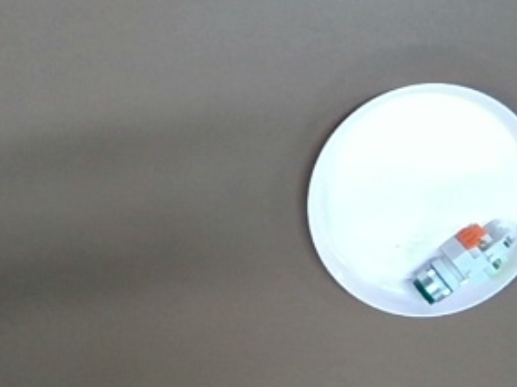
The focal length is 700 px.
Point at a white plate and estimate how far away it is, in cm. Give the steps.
Position in the image: (429, 160)
Edges: (428, 84), (428, 315)
Apparent size = 315 - 84 = 231 px
Real size ≈ 18.2 cm
Depth = focal length * real size / apparent size = 700 * 18.2 / 231 = 55.2 cm
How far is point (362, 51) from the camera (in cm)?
53.0
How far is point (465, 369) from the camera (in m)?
0.58
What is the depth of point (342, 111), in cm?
54.1
